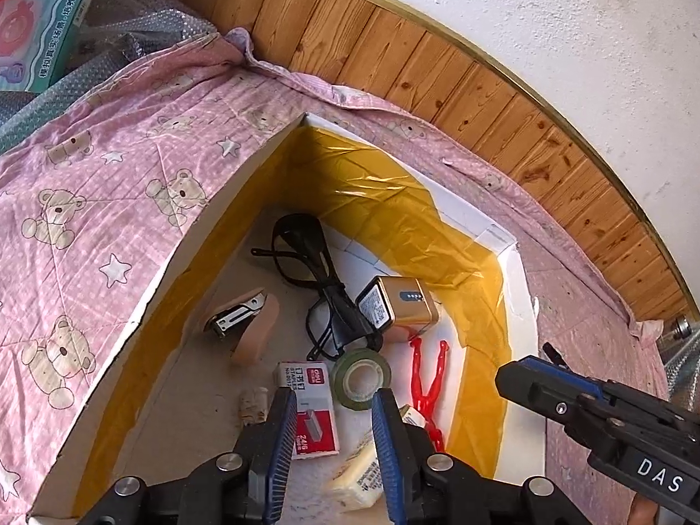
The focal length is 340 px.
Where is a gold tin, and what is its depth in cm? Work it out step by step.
Pixel: (396, 305)
Opposite edges: (373, 278), (419, 331)
Apparent size = sqrt((419 - 373)**2 + (331 - 278)**2) = 70 px
Real size ~ 6.0 cm
Distance from the camera = focal length * real size / apparent size = 340 * 6.0 / 70 = 29.1 cm
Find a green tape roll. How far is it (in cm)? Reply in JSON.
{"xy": [360, 378], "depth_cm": 25.3}
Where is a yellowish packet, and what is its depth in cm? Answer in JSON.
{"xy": [360, 478], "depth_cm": 18.0}
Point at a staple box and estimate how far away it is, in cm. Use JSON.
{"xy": [311, 416], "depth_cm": 22.7}
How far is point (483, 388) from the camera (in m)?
0.24
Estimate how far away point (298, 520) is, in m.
0.20
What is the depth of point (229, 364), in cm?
23.6
